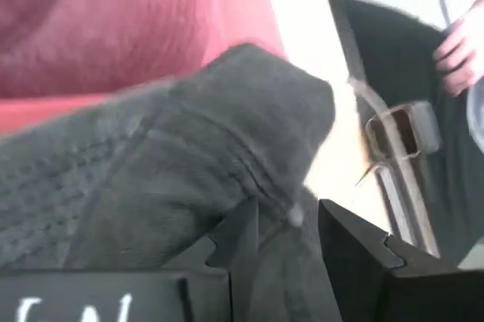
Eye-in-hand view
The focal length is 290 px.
Query: How far must the arm move sideways so the gripper is aligned with the maroon fabric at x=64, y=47? Round it.
Result: left: 9 cm
Query: How far must the arm move sideways so the gripper is aligned with the cloth at x=106, y=186? Round it.
Result: left: 7 cm
Query: Along the gripper's axis, how far is the maroon fabric ahead of the jaws? Round it.
Result: 3 cm
Query: Need the vertical delta between the gripper's pointing axis and the cloth at x=106, y=186 in end-effector coordinates. Round it.
Result: up: 1 cm
Query: Homework: in the wrist camera image, how far above or below the gripper axis is the maroon fabric? Round it.
Result: up: 6 cm
